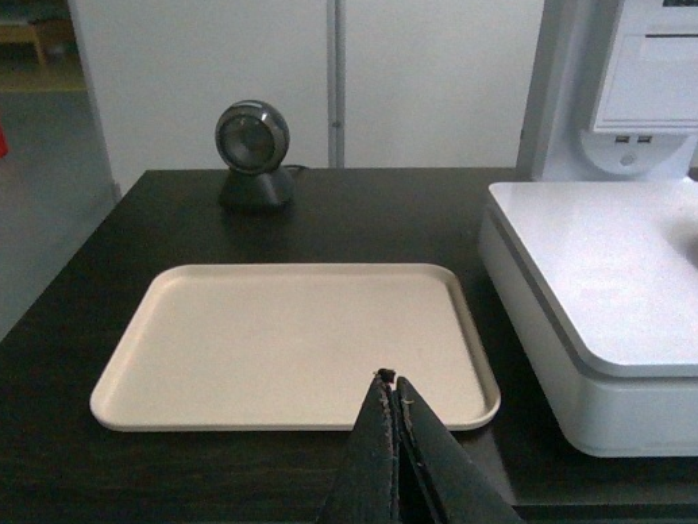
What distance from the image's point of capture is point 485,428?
379 mm

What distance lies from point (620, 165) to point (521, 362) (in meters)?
0.31

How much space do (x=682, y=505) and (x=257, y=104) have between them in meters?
0.58

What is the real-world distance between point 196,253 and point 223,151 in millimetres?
152

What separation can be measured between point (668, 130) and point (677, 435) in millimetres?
369

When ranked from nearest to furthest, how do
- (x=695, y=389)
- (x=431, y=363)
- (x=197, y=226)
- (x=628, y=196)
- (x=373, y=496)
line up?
(x=373, y=496), (x=695, y=389), (x=431, y=363), (x=628, y=196), (x=197, y=226)

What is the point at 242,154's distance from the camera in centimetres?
68.6

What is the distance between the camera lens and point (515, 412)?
392 mm

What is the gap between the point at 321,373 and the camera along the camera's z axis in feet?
1.42

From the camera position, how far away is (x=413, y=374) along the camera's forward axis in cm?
42.9

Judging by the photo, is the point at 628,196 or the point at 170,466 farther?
the point at 628,196

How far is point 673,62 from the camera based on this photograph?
21.22 inches

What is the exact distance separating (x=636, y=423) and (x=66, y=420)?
1.282ft

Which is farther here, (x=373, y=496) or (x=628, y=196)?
(x=628, y=196)

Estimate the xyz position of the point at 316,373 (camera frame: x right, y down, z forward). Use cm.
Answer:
(-2.6, 9.0, 43.2)

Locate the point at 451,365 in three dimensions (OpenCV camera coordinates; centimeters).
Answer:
(8.4, 8.5, 43.9)

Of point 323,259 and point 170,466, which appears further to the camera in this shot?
point 323,259

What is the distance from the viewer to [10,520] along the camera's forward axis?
1.076 ft

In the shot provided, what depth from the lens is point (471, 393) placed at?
40.9 centimetres

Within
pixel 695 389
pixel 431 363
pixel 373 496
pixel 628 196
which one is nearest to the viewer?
pixel 373 496

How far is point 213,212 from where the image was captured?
0.70m

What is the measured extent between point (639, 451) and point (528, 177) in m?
0.39

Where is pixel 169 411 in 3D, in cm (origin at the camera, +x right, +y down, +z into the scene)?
(-13.4, 11.1, 39.4)
